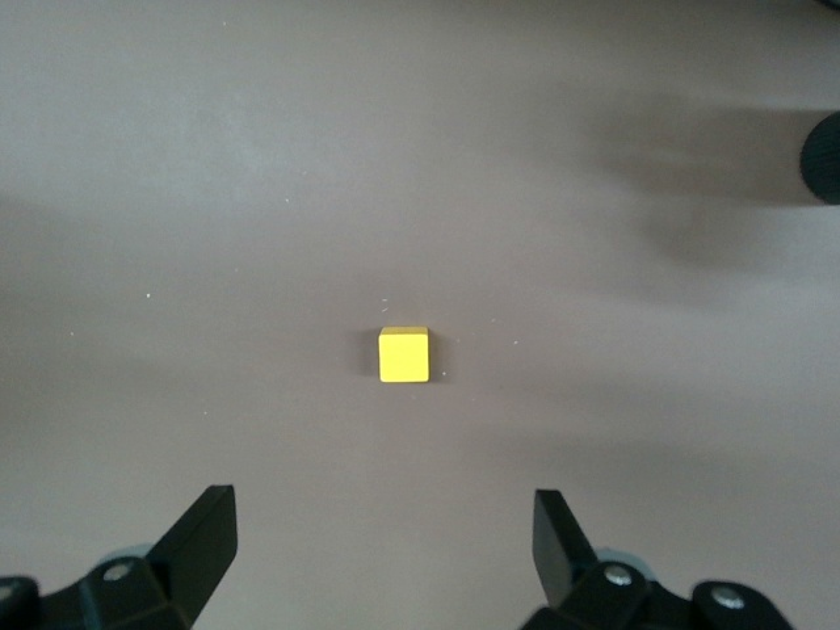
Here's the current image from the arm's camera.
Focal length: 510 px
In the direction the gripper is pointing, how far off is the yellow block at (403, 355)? That'd be 0.357 metres.
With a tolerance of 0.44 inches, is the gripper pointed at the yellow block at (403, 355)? no
